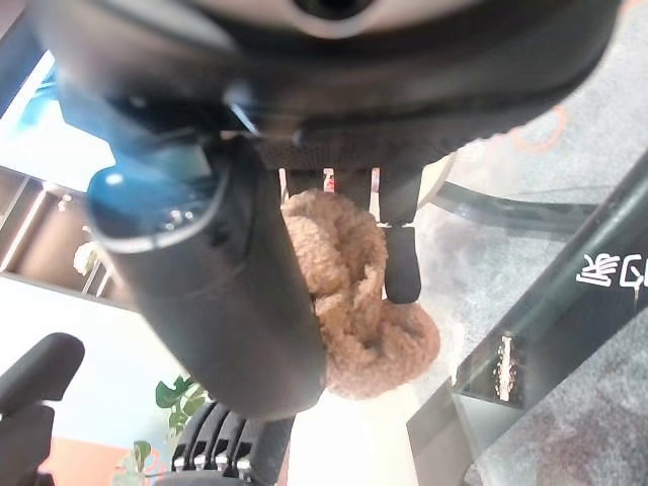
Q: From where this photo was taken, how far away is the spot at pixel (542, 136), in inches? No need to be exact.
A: 14
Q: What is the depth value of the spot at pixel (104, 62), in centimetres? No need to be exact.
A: 4
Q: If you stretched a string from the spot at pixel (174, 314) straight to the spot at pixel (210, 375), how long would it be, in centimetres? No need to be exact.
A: 2
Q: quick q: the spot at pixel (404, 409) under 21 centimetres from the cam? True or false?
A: false
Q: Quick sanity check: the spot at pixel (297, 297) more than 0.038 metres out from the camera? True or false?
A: true
